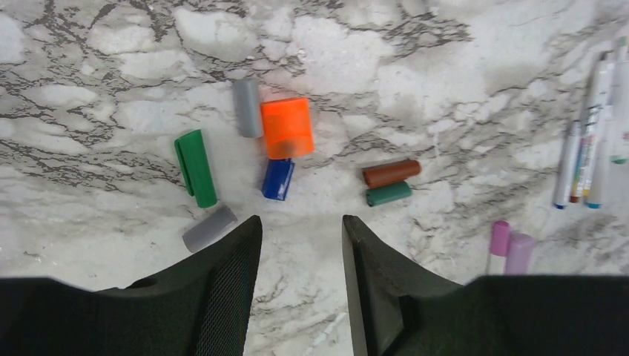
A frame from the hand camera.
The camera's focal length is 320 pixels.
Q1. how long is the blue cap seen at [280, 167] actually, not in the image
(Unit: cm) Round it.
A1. Roughly 2 cm at its longest.

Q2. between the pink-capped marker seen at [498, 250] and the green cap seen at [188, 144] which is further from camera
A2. Looks like the pink-capped marker.

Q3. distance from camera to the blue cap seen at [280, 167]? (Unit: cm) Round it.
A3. Its depth is about 18 cm.

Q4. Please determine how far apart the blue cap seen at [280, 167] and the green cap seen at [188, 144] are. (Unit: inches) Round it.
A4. 2 in

